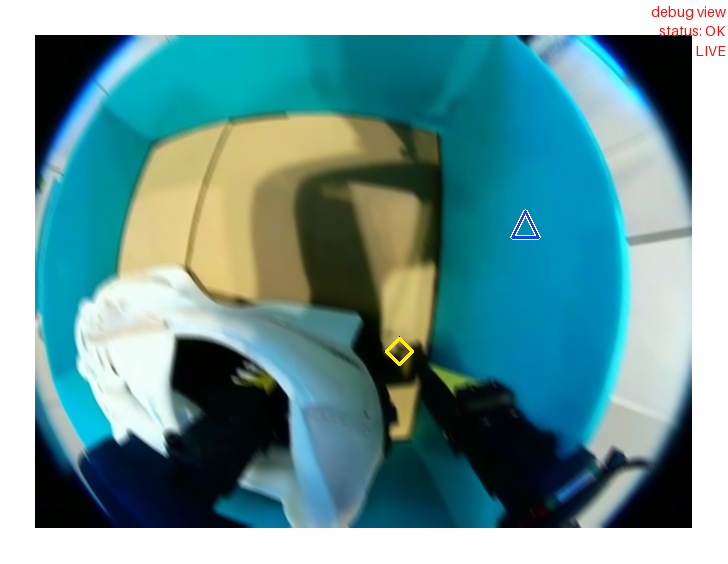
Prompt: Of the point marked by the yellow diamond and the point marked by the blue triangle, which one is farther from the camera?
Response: point marked by the yellow diamond

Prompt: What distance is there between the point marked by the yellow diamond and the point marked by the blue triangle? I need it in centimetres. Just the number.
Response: 12.1

